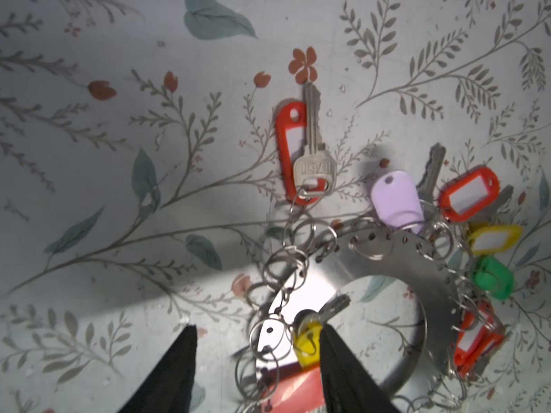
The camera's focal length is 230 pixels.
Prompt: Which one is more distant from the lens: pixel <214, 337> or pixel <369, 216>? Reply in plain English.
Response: pixel <369, 216>

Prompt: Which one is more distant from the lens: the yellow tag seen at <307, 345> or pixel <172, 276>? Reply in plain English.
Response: the yellow tag seen at <307, 345>

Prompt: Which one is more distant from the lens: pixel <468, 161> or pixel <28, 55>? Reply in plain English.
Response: pixel <468, 161>

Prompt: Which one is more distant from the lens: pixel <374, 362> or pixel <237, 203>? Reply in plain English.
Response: pixel <374, 362>

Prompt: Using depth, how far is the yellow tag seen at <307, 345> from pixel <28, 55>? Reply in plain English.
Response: My estimate is 17.6 cm.

